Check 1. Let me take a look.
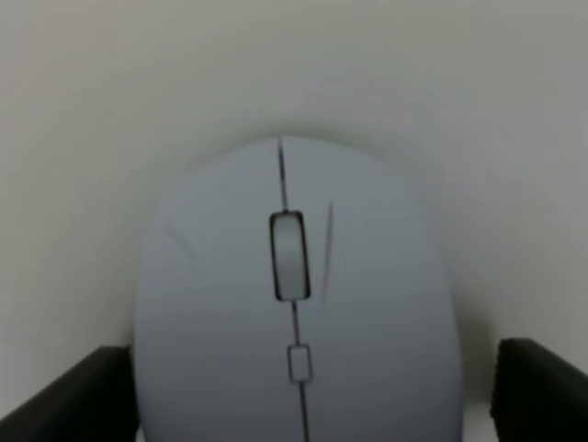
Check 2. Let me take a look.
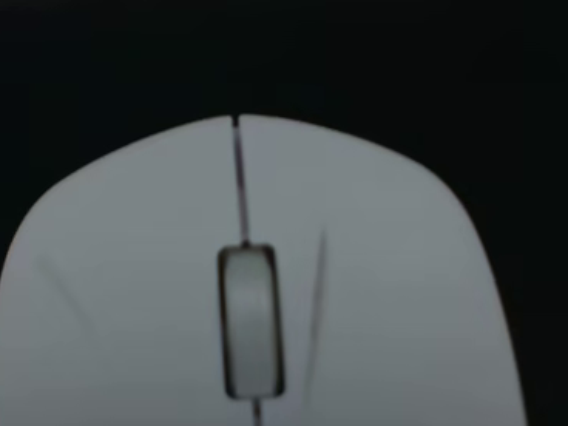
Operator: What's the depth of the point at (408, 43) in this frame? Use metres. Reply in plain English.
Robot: The camera is separated from the point at (408, 43) by 0.21 metres.
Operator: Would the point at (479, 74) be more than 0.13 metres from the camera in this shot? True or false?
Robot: true
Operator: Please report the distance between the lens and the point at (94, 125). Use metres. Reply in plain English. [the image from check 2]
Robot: Measured from the camera, the point at (94, 125) is 0.20 metres away.
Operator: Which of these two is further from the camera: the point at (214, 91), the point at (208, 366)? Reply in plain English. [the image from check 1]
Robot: Seen from the camera, of the point at (214, 91) and the point at (208, 366) the further one is the point at (214, 91).
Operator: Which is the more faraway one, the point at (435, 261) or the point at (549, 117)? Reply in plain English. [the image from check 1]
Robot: Of the two, the point at (435, 261) and the point at (549, 117), the farther is the point at (549, 117).
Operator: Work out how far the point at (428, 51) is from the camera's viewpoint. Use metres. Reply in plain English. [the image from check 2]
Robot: The camera's distance to the point at (428, 51) comes out to 0.21 metres.
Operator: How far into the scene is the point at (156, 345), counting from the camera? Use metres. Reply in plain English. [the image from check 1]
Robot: Measured from the camera, the point at (156, 345) is 0.10 metres away.
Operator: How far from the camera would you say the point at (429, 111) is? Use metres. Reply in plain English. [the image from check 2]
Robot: In camera coordinates, the point at (429, 111) has a depth of 0.21 metres.
